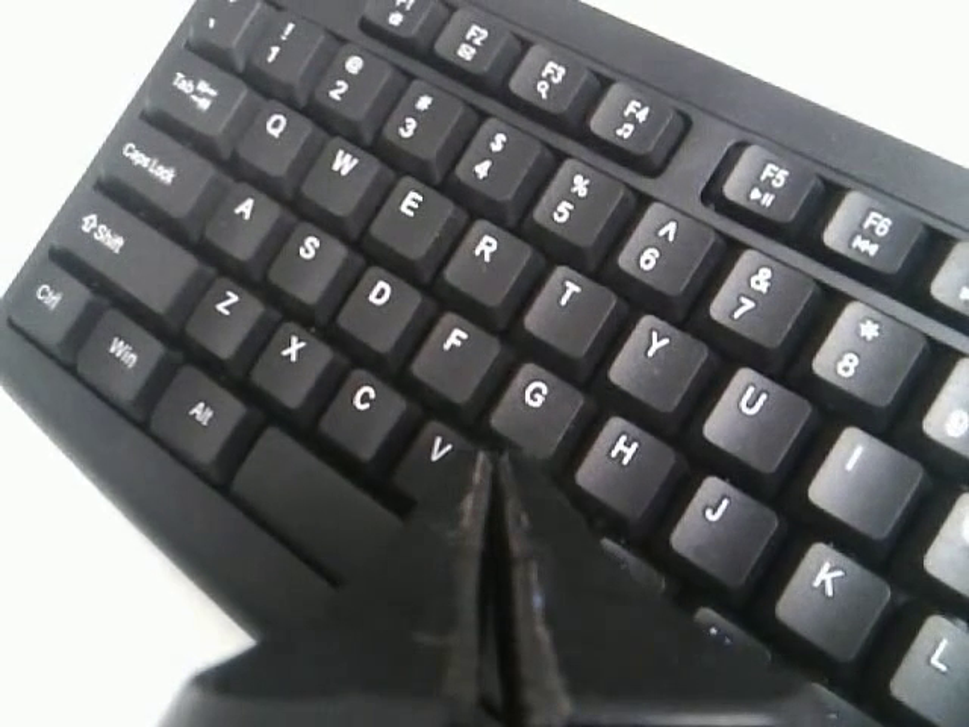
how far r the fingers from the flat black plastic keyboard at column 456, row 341 About 4.2 cm.
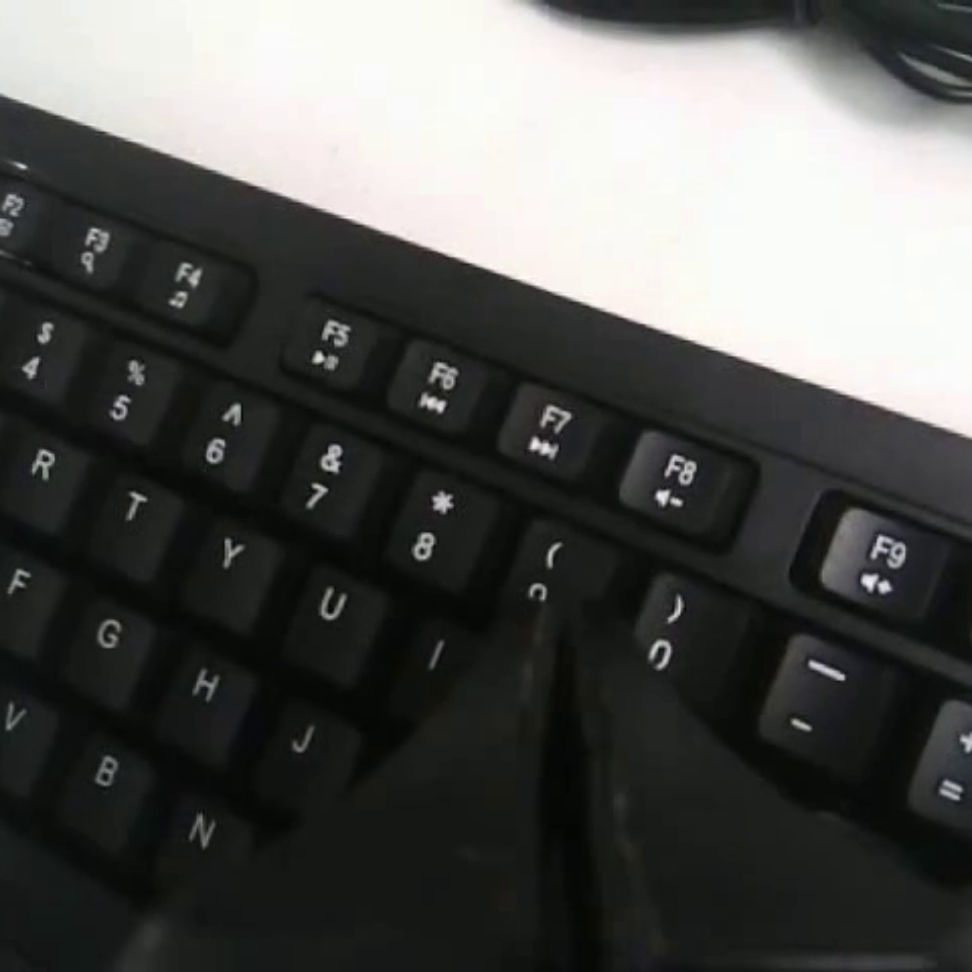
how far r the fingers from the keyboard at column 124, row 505 About 8.3 cm.
